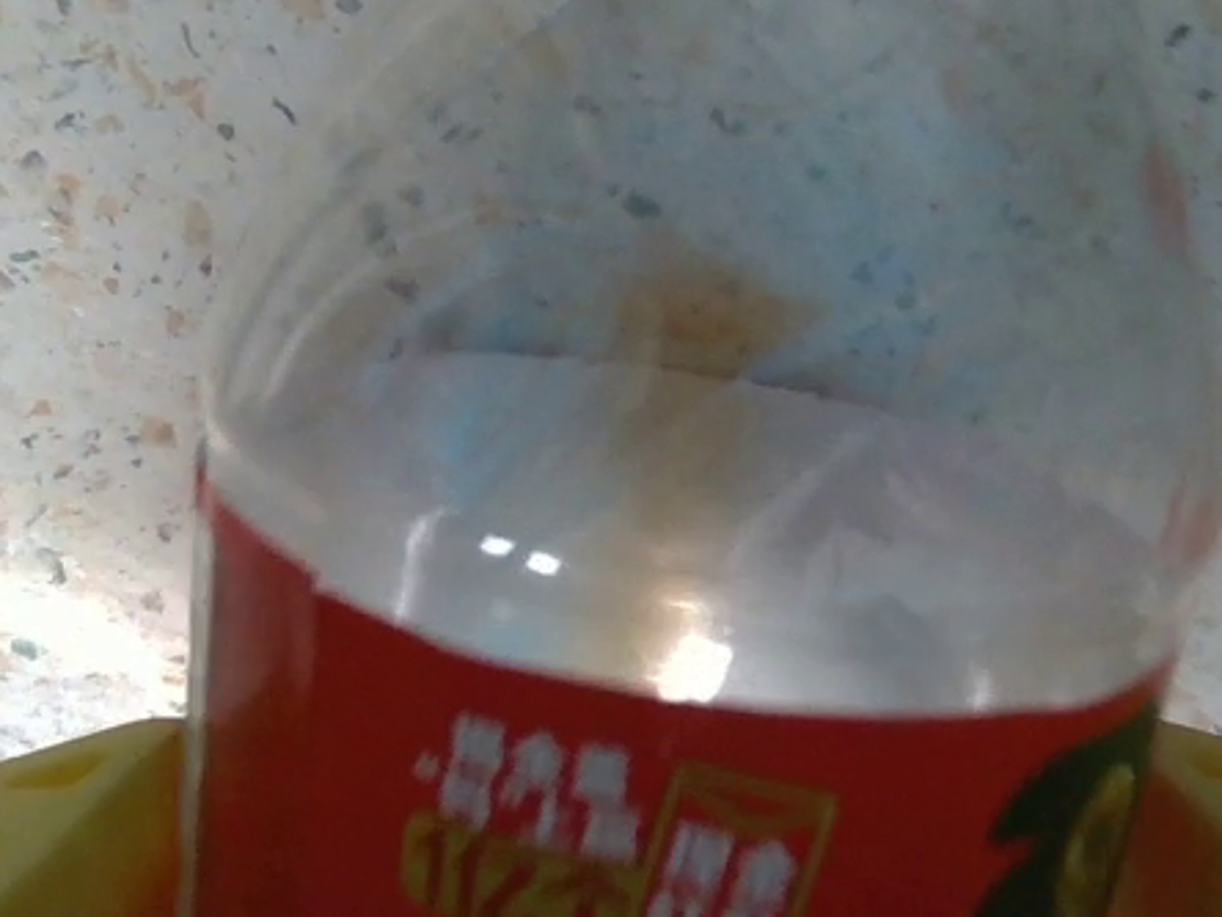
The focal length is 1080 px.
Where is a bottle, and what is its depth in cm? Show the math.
Position in the image: (708, 362)
Edges: (218, 360), (1209, 360)
Size in pixels = 1209 - 218 = 991 px
Physical size: about 10.9 cm
Distance = focal length * physical size / size in pixels = 1080 * 10.9 / 991 = 11.9 cm
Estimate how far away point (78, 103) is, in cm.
10.6
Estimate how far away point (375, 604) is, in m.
0.063
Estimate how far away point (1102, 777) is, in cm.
6.8
